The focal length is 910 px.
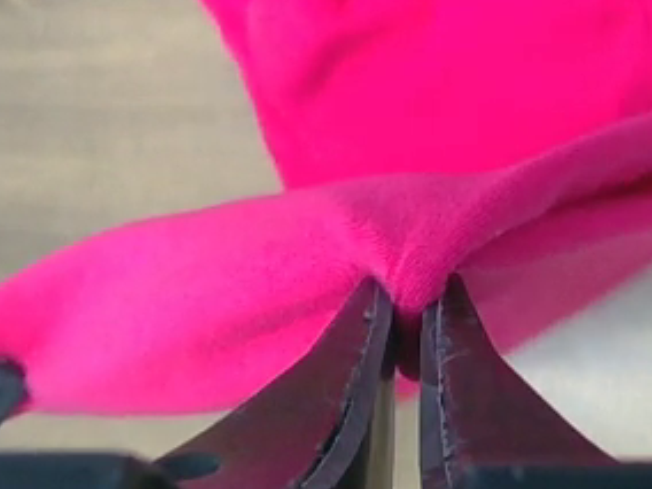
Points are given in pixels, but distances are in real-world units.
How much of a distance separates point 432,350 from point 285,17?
317mm

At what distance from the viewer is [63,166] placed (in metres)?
0.511

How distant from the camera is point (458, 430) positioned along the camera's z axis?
83 mm

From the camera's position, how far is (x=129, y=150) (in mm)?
481

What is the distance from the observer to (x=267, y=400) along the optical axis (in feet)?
0.310

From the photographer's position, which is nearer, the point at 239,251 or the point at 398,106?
the point at 239,251

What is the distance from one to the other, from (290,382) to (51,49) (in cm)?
44.7

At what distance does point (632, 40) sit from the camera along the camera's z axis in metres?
0.323

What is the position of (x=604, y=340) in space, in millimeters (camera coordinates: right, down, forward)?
(110, 38, 350)

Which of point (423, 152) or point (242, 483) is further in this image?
point (423, 152)

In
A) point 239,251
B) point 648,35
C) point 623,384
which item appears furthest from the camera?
point 623,384

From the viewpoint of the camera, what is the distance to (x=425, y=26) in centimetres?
37.0

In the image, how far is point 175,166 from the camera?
465 millimetres

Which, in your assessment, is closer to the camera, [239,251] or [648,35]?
[239,251]

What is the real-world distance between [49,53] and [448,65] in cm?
24.6

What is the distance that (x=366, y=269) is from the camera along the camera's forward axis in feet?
0.503

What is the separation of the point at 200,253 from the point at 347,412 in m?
0.104

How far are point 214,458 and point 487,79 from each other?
0.300 metres

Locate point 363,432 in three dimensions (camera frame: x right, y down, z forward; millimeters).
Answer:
(4, 17, 85)

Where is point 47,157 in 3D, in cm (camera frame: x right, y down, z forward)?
(-15.1, -4.9, 51.7)

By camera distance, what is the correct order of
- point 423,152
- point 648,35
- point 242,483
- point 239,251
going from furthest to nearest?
point 423,152 → point 648,35 → point 239,251 → point 242,483

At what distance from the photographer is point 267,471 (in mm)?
74

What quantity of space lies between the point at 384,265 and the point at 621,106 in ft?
0.710
